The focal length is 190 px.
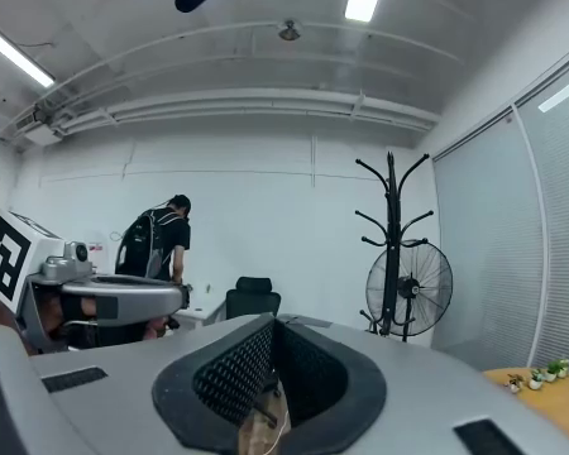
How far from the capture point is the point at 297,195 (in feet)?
6.642

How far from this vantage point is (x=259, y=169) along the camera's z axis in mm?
2061

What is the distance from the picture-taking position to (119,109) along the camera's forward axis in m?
1.541

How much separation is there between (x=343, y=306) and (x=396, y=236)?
1.428 m

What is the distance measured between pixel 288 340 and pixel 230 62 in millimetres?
2559

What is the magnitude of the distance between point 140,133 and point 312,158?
2.467 meters

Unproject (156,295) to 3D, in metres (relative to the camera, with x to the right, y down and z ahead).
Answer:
(-0.110, 0.060, 0.140)

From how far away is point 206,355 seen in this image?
0.063m

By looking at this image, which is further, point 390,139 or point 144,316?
point 390,139

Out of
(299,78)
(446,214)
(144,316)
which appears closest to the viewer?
(144,316)

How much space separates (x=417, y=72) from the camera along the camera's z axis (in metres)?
1.599

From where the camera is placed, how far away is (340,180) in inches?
80.96

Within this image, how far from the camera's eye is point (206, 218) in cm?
197.6

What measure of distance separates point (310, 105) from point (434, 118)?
1.379 metres

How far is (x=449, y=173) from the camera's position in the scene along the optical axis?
1549mm

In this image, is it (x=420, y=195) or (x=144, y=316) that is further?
(x=420, y=195)

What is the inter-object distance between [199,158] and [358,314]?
99.50 inches

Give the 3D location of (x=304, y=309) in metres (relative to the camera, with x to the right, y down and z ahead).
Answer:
(0.203, 0.835, 1.862)

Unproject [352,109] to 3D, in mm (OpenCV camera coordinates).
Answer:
(707, -1206, 1694)

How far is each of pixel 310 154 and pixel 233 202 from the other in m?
1.041

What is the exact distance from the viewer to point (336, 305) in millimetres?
1867

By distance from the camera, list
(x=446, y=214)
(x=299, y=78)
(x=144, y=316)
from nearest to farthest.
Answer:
(x=144, y=316)
(x=446, y=214)
(x=299, y=78)

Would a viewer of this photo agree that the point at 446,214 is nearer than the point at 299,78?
Yes
